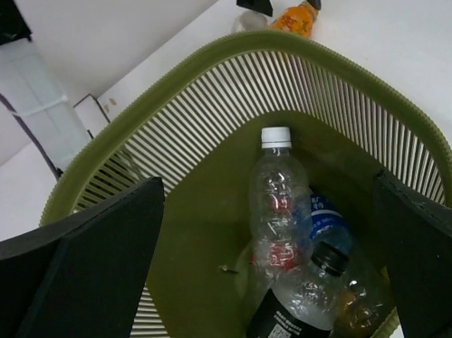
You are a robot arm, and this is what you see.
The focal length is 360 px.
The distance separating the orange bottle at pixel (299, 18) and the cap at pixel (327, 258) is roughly 451 mm.
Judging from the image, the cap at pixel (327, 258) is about 32 mm long.
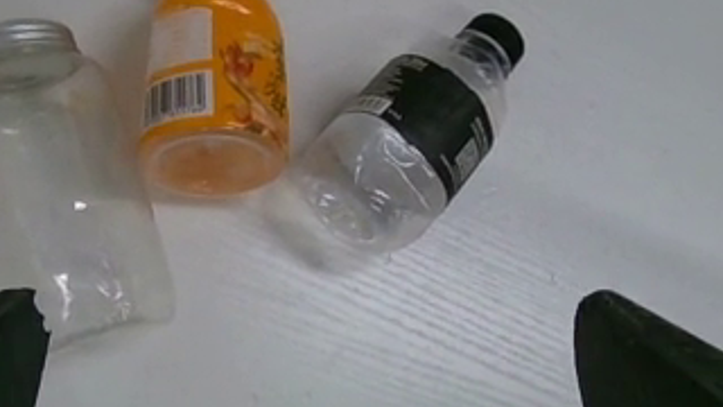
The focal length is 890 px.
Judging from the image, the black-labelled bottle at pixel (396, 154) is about 140 mm long.
